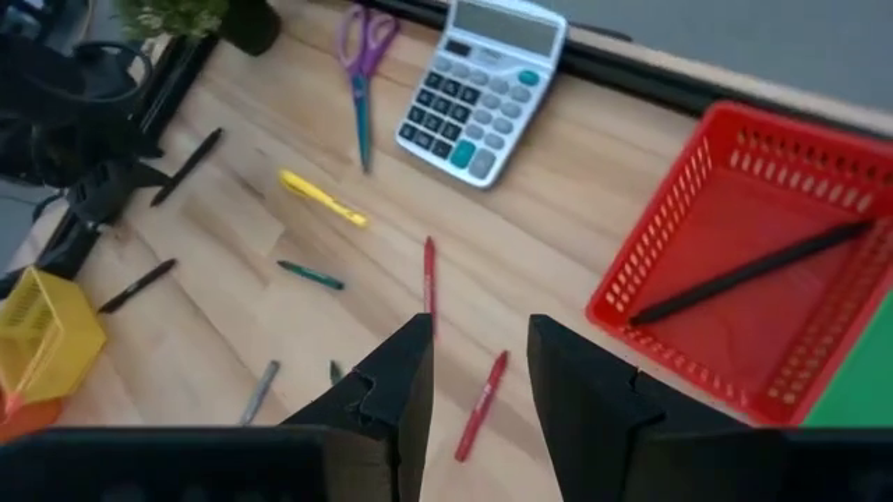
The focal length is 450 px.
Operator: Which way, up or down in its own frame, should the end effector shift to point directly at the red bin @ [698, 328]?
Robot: For pointing at the red bin @ [698, 328], the required vertical shift in gripper coordinates is down.
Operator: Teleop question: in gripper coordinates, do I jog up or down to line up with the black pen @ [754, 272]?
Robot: In the end effector's frame, pointing straight at the black pen @ [754, 272] requires the gripper to move down.
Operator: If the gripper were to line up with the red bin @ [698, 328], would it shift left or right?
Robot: The red bin @ [698, 328] is positioned to the gripper's right.
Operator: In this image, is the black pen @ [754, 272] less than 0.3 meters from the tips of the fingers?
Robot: yes
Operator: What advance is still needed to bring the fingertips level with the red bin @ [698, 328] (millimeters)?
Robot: Projected onto the approach axis, the distance from the fingertips to the red bin @ [698, 328] comes to 158 millimeters.
